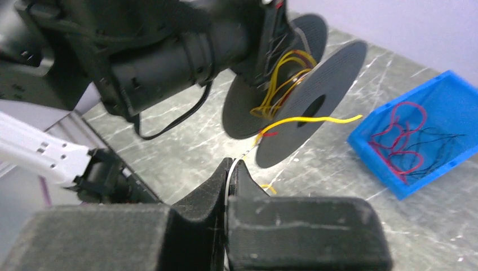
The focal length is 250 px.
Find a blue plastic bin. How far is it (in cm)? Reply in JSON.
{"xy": [447, 96], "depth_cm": 51.0}
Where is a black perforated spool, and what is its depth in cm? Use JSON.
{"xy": [314, 99], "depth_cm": 26.9}
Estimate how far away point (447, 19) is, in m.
0.56
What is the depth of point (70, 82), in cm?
15.6
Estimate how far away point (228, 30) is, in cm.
17.6
